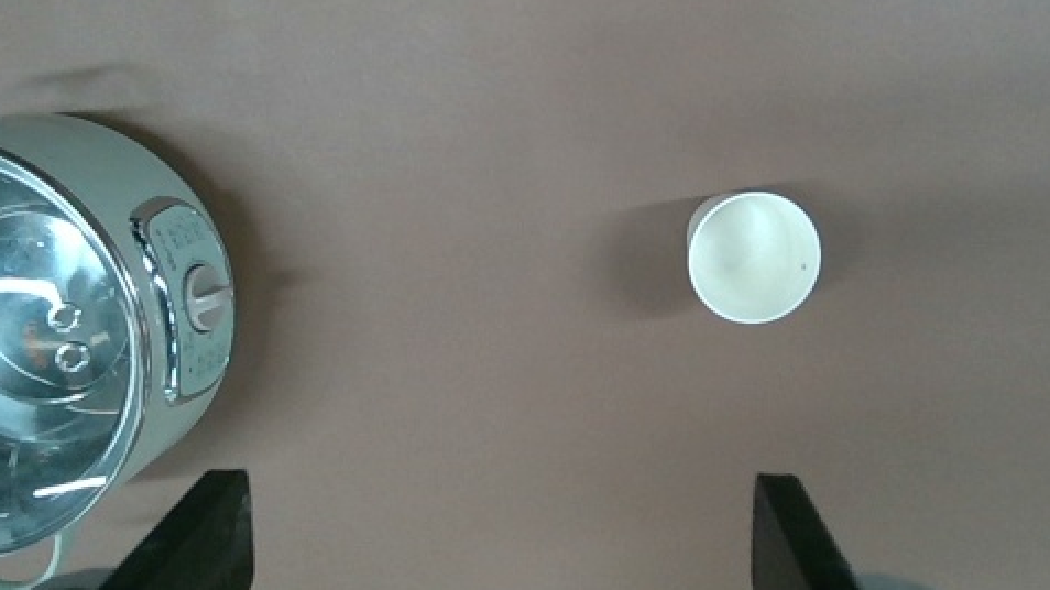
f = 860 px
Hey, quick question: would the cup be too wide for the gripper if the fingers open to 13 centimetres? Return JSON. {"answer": false}
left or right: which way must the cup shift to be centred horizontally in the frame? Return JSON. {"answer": "left"}
